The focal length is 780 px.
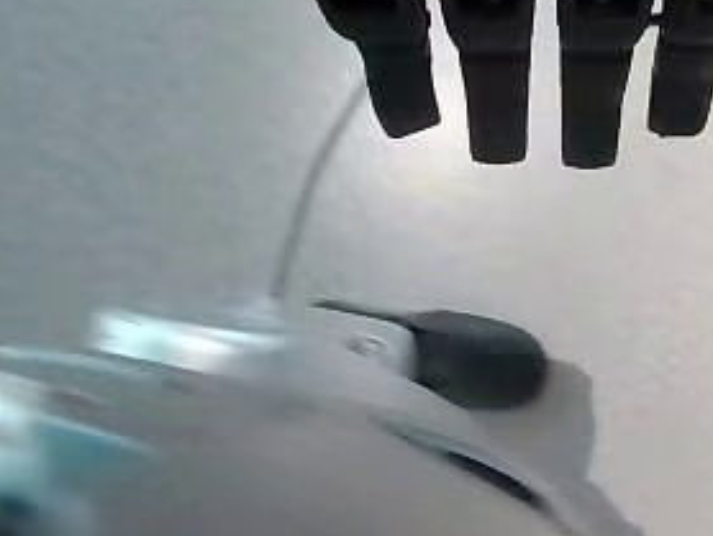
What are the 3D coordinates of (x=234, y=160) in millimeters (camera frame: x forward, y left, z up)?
(599, 83, 78)

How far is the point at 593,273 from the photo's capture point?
0.54 m

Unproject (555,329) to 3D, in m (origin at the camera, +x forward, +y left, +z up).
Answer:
(0.544, -0.141, -0.044)

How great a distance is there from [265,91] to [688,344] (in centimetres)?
36.1

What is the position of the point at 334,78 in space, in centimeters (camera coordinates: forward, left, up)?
(58.9, 1.4, 14.0)

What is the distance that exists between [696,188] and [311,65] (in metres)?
0.30

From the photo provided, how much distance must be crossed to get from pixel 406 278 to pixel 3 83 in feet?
1.05

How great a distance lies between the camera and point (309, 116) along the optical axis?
23.28 inches

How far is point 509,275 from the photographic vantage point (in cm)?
55.3

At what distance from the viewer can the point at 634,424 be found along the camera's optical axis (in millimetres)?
529

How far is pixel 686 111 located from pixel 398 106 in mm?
56

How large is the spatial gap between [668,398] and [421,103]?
44.9 centimetres

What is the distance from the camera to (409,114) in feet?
0.50

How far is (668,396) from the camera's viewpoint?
527mm

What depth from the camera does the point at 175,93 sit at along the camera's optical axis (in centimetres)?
61.4

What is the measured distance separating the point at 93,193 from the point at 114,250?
0.04 m

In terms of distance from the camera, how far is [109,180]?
615 millimetres

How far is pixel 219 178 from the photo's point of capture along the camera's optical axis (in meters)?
0.60
